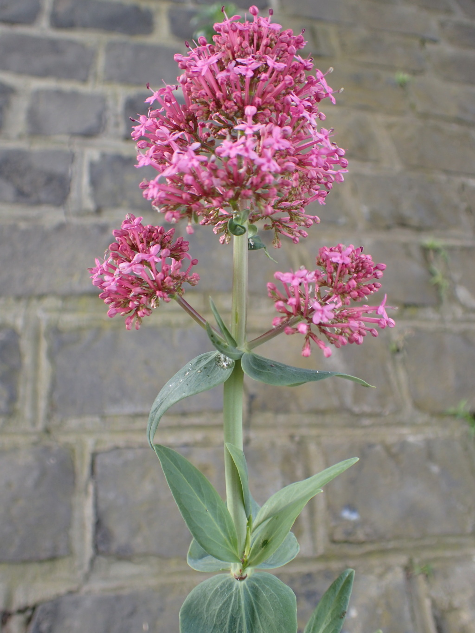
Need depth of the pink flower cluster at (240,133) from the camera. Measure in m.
Maybe 0.205 metres.
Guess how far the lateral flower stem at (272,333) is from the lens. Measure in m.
0.212 metres.
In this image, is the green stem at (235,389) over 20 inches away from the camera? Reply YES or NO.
NO
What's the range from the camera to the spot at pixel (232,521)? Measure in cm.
Somewhere near 22.3 centimetres.
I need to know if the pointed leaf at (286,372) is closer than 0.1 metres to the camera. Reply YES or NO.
NO
